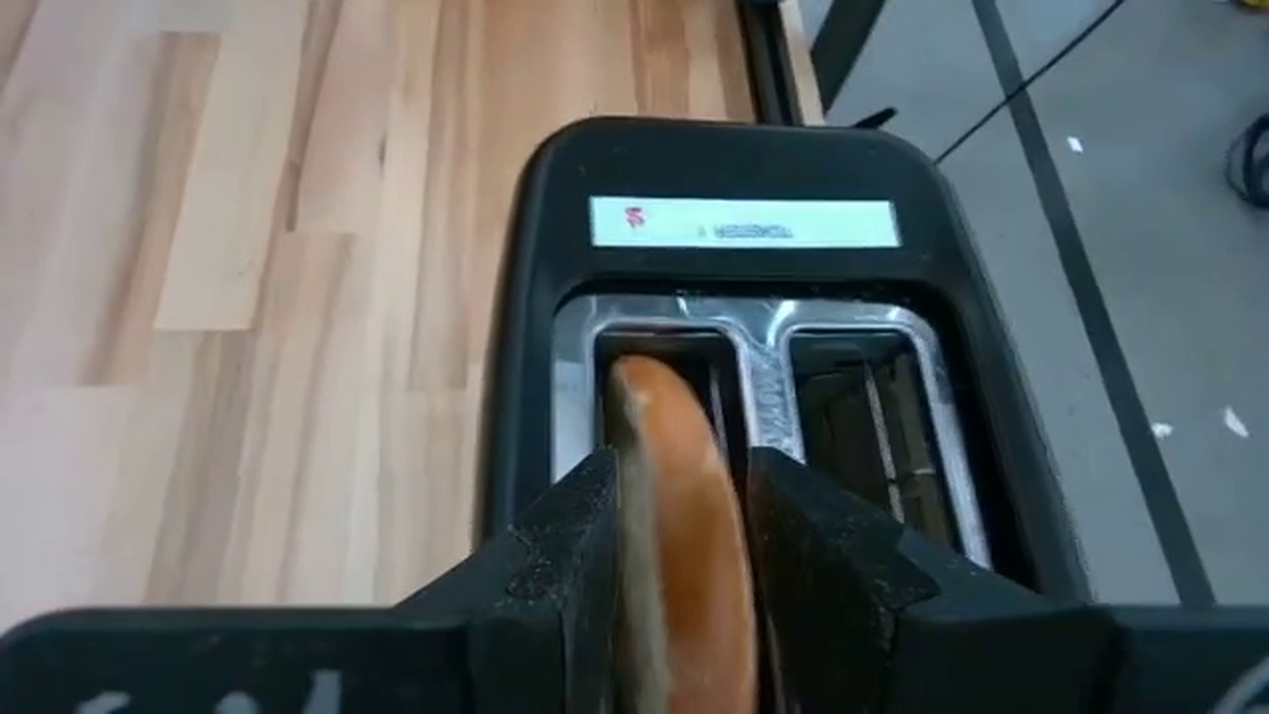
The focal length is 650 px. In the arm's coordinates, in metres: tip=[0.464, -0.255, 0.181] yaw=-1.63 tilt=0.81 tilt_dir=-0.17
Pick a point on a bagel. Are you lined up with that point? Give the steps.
Bagel: at (681, 520)
Spot straight below the gripper: (686, 477)
Offset right in the image ≈ -0.001 m
Offset up in the image ≈ -0.008 m
Image right, in the arm's axes = (cos(yaw), sin(yaw)) = (cos(-1.63), sin(-1.63)) = (-0.059, -0.998)
Image up, in the arm's axes = (-sin(yaw), cos(yaw)) = (0.998, -0.059)
Move = offset right * image right + offset up * image up = -0.001 * (-0.059, -0.998) + (-0.008) * (0.998, -0.059) = (-0.008, 0.001) m
Target = tip + move = (0.464, -0.255) + (-0.008, 0.001) = (0.456, -0.254) m
Distance to move = sqrt((-0.008)^2 + 0.001^2) = 0.008 m
Lined up (within 0.02 m)? 0.008 < 0.02, so yes
